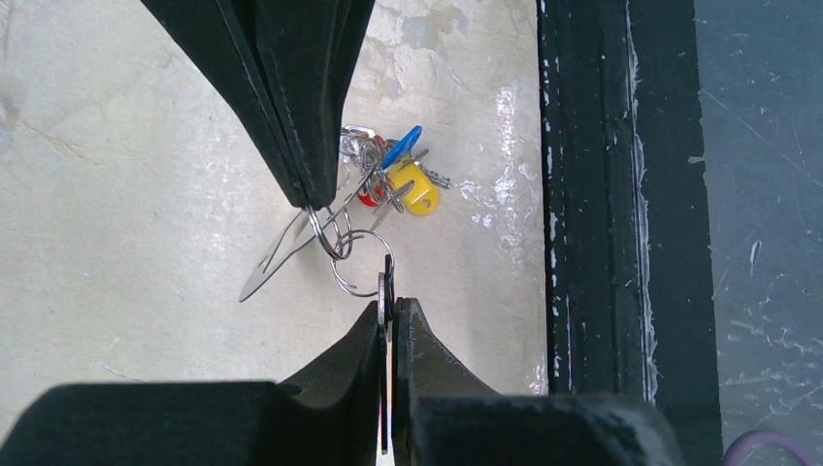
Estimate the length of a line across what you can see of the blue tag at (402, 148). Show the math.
True size ≈ 3.6 cm
Edges: (382, 168), (421, 130)
Size in the image = √((421 - 382)² + (168 - 130)²) = 54 px
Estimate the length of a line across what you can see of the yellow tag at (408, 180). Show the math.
True size ≈ 4.0 cm
Edges: (395, 163), (431, 211)
Size in the image = √((431 - 395)² + (211 - 163)²) = 60 px
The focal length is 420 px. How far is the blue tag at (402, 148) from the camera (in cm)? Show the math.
Depth = focal length × true size / size in the image = 420 × 3.6 / 54 = 28.0 cm
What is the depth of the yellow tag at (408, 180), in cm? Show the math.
Depth = focal length × true size / size in the image = 420 × 4.0 / 60 = 28.0 cm
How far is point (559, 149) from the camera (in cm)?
28.7
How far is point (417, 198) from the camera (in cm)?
27.8
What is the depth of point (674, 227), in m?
0.282
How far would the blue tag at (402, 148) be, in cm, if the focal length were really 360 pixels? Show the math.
Depth = focal length × true size / size in the image = 360 × 3.6 / 54 = 24.0 cm
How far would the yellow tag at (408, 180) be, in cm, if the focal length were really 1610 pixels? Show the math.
Depth = focal length × true size / size in the image = 1610 × 4.0 / 60 = 107.3 cm
